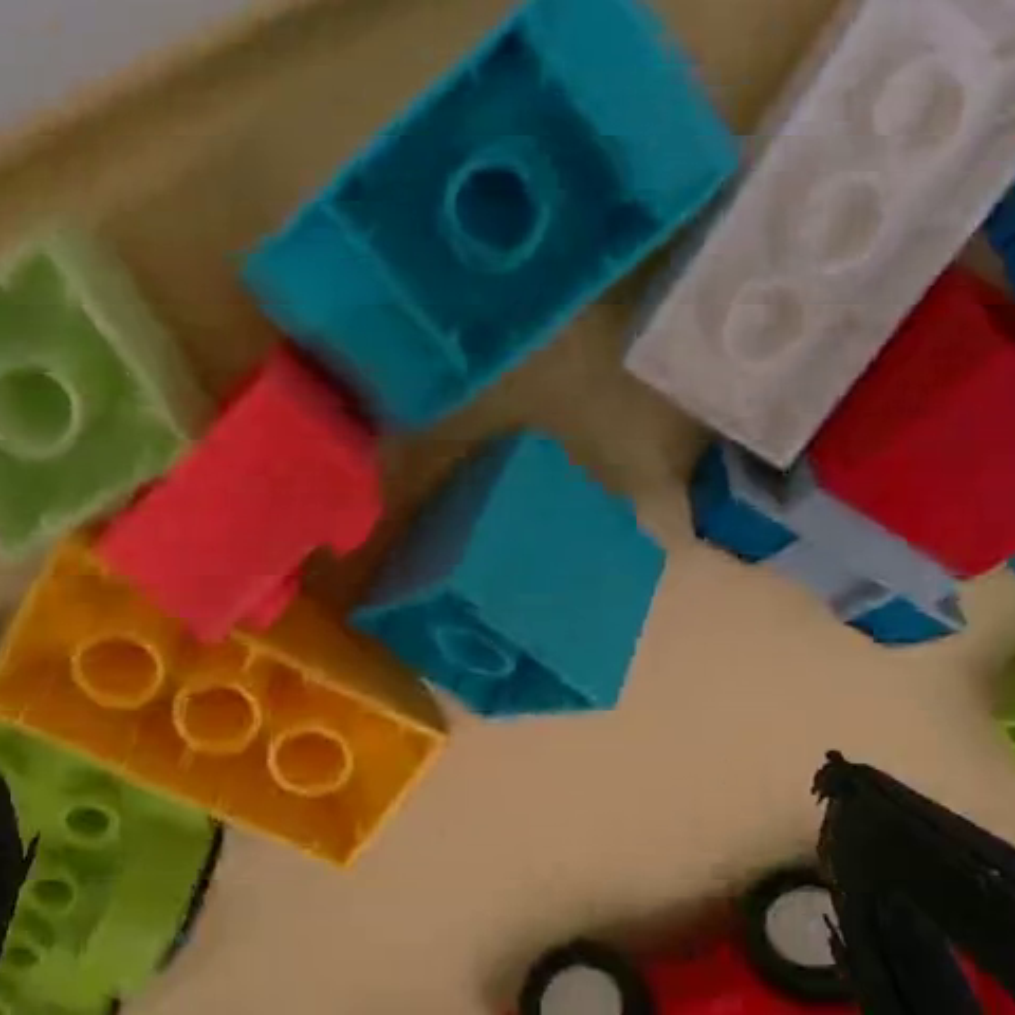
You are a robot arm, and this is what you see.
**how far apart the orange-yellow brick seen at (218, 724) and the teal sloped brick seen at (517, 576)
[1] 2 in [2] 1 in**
[1] 2 in

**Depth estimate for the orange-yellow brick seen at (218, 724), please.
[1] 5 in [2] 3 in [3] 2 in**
[1] 5 in

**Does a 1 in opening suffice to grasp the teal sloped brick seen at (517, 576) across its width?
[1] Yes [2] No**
[2] No

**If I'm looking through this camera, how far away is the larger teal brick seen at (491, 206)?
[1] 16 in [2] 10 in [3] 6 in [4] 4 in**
[4] 4 in

